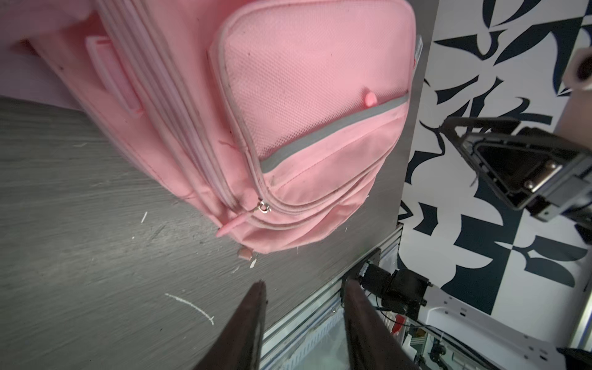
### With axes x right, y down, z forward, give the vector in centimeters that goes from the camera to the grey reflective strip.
(1.1, -3.3, 17.8)

